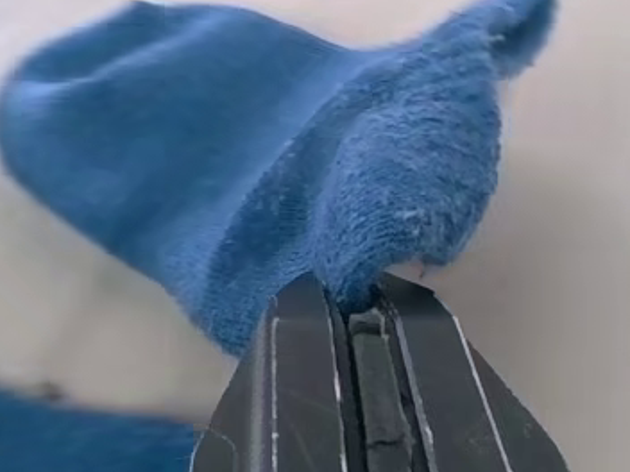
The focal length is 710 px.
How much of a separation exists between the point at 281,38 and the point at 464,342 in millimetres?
121

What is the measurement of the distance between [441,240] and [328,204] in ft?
0.063

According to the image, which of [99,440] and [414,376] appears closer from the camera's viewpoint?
[414,376]

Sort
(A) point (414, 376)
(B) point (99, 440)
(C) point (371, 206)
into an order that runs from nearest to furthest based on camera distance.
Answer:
(A) point (414, 376) < (C) point (371, 206) < (B) point (99, 440)

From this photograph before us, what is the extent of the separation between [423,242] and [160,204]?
8.0cm

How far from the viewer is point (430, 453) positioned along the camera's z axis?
0.062m

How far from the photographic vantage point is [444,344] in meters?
0.075

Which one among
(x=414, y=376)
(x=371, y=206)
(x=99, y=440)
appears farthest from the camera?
(x=99, y=440)

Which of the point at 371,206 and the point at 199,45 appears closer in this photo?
the point at 371,206

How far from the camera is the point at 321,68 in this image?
17.0 cm

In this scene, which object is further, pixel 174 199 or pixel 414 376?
pixel 174 199

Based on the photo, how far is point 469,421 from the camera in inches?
2.58

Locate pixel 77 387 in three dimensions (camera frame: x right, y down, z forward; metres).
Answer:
(-0.053, 0.034, 0.154)

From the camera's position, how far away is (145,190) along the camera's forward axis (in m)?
0.155

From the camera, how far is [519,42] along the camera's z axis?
0.406ft

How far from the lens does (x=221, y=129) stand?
16.1 cm

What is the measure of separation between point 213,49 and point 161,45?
1.4 centimetres

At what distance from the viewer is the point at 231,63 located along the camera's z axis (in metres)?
0.170

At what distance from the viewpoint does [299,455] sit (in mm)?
61

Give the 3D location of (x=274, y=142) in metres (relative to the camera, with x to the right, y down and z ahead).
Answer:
(-0.009, -0.021, 0.155)

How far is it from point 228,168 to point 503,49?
63 mm

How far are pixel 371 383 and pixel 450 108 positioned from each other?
0.049 m

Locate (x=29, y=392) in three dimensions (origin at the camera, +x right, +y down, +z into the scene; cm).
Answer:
(-6.4, 3.5, 15.5)
